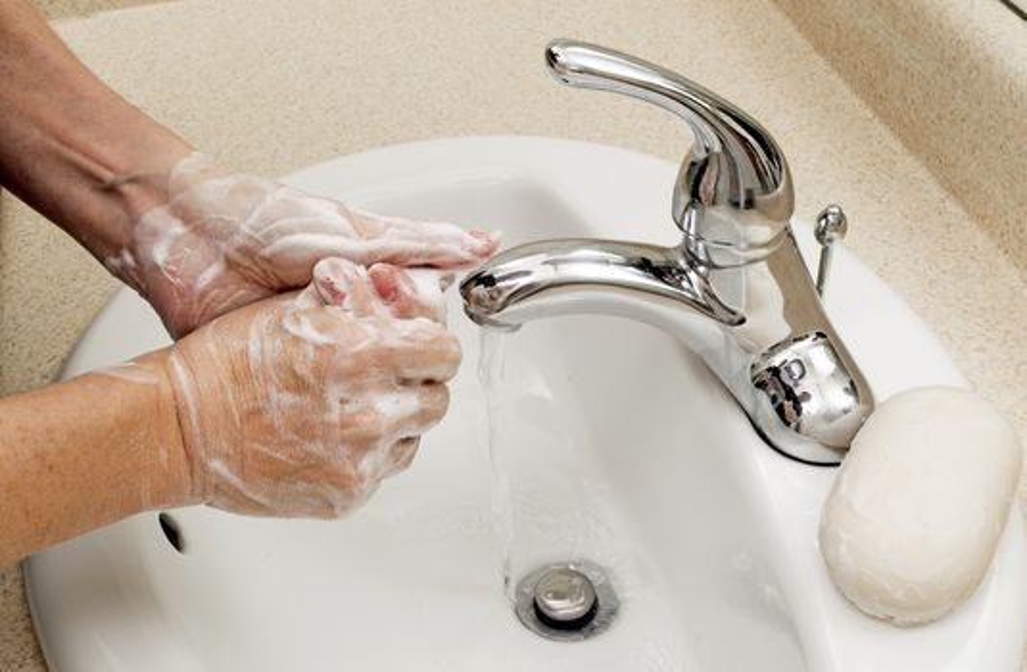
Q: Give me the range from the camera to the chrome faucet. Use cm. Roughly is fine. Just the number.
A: 75
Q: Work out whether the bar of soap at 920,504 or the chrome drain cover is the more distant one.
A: chrome drain cover
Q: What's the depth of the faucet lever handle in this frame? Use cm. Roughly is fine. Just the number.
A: 72
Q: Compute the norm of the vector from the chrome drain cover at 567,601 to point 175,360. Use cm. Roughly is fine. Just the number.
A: 21
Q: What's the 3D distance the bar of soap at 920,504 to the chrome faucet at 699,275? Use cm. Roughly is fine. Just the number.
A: 13
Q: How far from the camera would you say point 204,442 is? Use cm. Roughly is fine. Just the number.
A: 72
